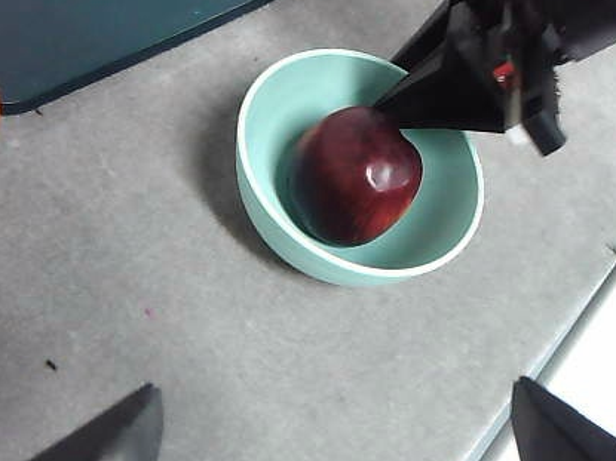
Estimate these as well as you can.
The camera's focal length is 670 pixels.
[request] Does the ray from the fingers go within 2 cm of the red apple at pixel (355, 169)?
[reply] yes
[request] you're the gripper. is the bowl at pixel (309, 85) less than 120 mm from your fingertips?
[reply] no
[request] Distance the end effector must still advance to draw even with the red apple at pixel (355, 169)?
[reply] 7.6 in
